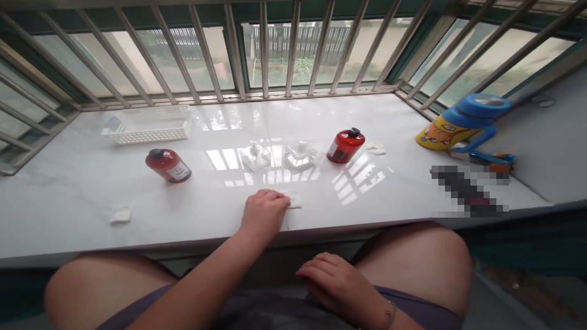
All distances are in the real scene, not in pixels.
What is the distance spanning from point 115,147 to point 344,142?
750 millimetres

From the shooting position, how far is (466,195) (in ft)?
1.79

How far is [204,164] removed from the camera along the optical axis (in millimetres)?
1685

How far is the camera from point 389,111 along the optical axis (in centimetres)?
84.9

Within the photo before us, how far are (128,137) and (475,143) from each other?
1024 millimetres

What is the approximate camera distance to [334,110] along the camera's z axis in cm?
86.5

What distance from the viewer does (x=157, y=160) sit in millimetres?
398

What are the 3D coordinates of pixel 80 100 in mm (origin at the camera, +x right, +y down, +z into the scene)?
(-873, -346, 611)

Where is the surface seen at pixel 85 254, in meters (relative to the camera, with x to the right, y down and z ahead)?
(-0.507, 0.291, 0.417)

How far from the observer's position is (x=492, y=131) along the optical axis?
1.769 feet

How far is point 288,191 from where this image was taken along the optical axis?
503mm

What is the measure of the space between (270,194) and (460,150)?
1.928 ft

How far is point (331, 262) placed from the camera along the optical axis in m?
0.40

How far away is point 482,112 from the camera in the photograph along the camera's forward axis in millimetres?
518

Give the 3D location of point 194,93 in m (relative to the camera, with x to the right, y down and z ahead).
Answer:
(-0.405, -0.383, 0.676)
